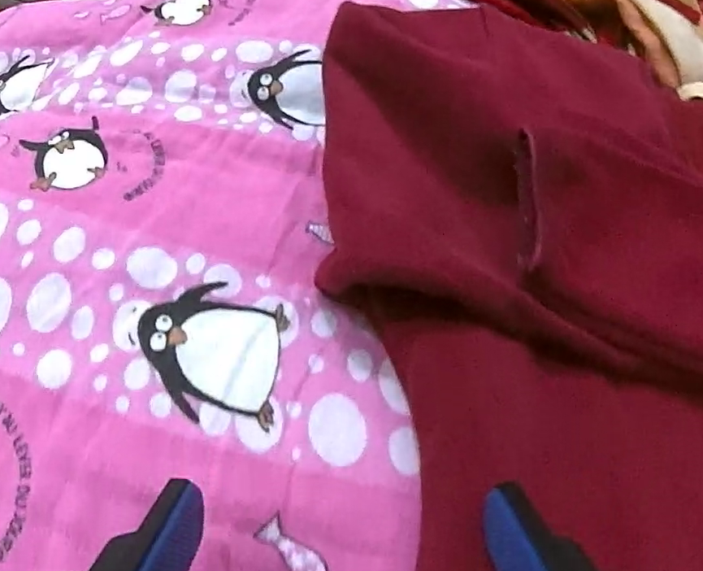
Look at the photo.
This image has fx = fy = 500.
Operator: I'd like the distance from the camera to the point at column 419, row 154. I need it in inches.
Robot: 7.7in
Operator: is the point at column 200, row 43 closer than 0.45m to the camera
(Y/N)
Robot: Y
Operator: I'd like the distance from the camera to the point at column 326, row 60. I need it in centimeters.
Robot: 21.5cm
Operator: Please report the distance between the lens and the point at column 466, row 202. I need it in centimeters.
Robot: 19.3cm
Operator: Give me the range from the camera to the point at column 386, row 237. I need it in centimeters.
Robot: 16.5cm
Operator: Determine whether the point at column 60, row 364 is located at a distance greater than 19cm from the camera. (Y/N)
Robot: N
